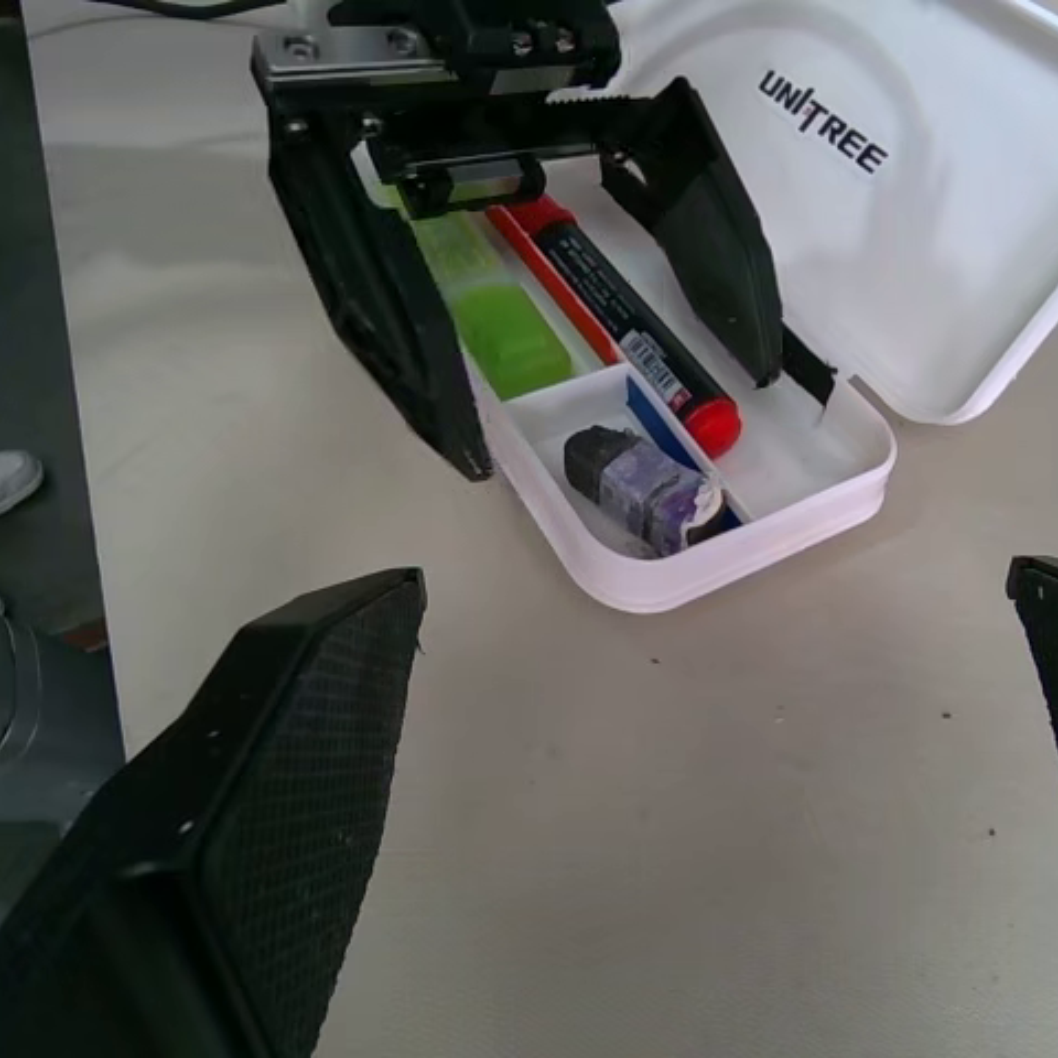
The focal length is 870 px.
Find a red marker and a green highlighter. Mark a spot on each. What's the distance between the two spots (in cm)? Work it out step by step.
Red marker: at (607, 309), depth ≈ 23.1 cm
Green highlighter: at (503, 329), depth ≈ 22.3 cm
Offset in the image plane ≈ 2.7 cm
Depth offset = 23.1 − 22.3 = 0.8 cm
Distance = √(offset in the image plane² + depth offset²) = √(2.7² + 0.8²) = 2.8 cm
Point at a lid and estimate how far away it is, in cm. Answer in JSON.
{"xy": [951, 159], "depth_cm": 20.4}
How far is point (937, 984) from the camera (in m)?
0.149
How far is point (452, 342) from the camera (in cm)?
16.6
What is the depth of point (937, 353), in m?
0.208
